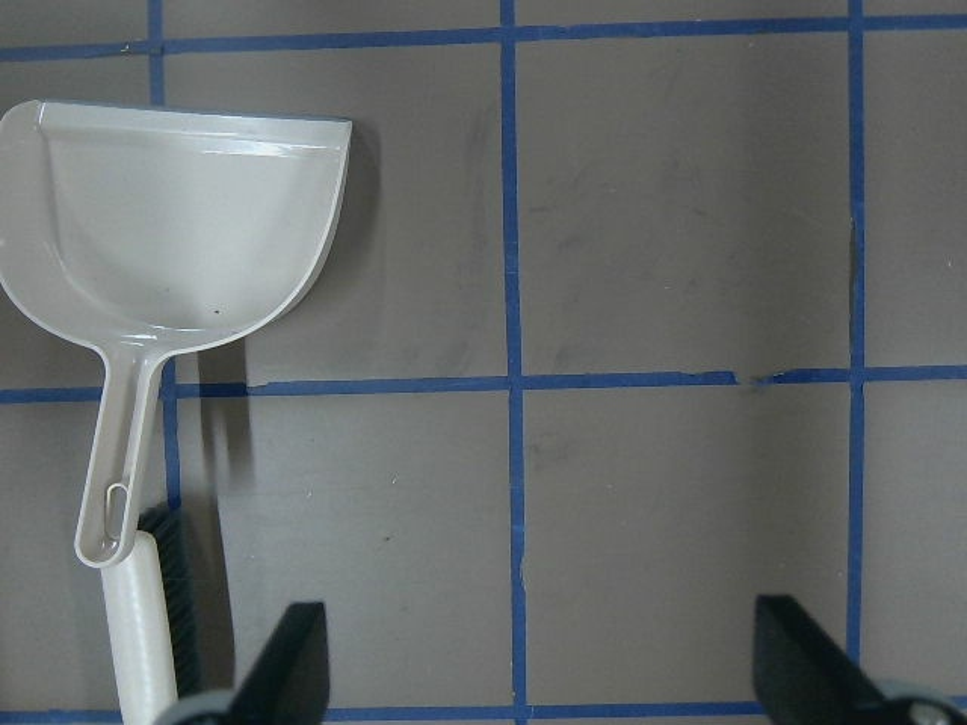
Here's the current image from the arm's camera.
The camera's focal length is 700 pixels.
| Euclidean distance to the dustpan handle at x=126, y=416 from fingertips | 349 mm |
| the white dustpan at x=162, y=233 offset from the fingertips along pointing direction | 338 mm |
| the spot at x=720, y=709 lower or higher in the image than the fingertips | lower |
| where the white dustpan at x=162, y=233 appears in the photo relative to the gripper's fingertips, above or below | above |
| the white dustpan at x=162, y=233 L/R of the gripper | left |
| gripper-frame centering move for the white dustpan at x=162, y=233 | left by 238 mm, up by 117 mm |
